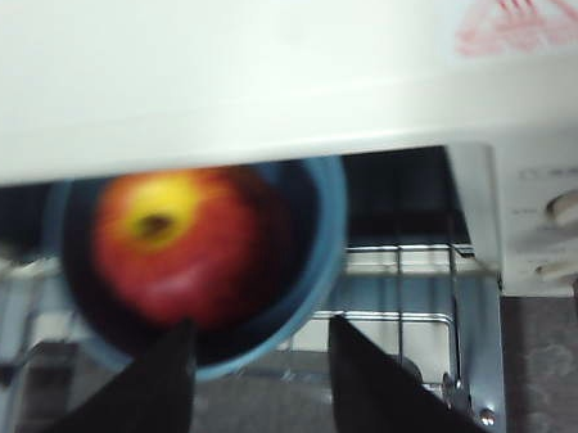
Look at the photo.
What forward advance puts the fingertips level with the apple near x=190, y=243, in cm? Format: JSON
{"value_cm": 7.9}
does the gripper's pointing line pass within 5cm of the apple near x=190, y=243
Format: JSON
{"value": true}
